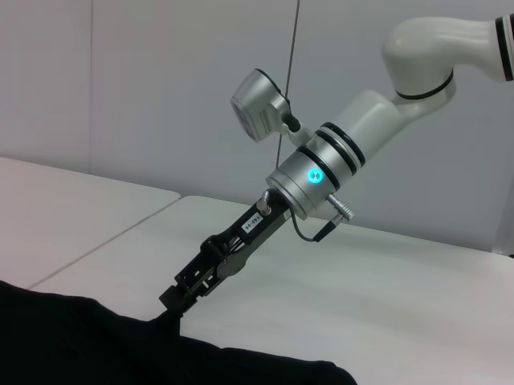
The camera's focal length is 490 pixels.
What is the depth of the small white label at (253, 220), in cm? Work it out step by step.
Physical size: about 2.2 cm
Edge pixels: (244, 230), (260, 215)
Size in the image = sqrt((260 - 244)^2 + (230 - 215)^2) = 22 px
Distance from the camera = focal length * physical size / size in the image = 490 * 2.2 / 22 = 49.0 cm
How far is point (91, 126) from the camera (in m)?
0.947
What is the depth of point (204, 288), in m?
0.479
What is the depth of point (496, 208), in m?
0.818
